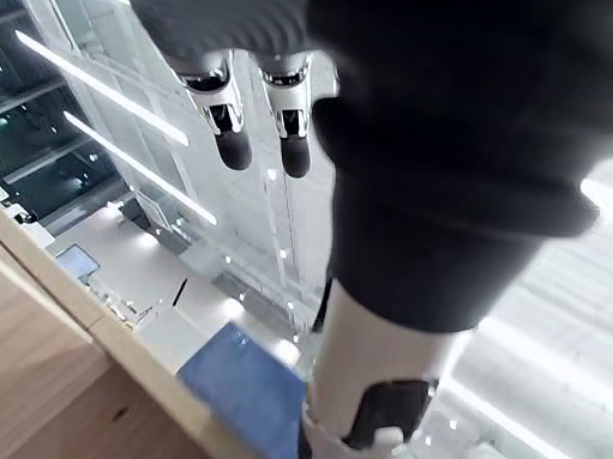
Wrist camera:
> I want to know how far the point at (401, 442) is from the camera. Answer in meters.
0.087m.
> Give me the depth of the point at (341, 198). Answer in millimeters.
64mm.
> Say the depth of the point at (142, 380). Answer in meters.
0.231m.
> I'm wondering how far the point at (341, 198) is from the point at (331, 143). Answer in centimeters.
1.0cm.
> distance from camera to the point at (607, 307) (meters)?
1.893m.
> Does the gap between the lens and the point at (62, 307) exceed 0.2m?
Yep.
